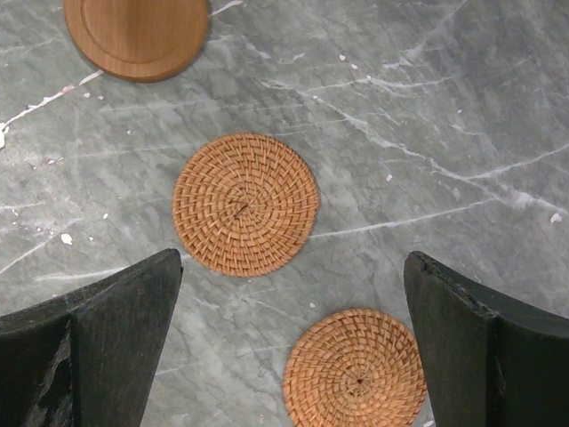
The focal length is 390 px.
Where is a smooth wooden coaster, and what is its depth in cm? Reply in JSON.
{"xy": [138, 37], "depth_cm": 25.4}
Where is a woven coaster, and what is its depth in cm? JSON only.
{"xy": [245, 190], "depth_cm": 26.5}
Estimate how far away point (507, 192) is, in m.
0.297
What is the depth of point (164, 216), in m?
0.262
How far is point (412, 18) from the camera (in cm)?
28.6
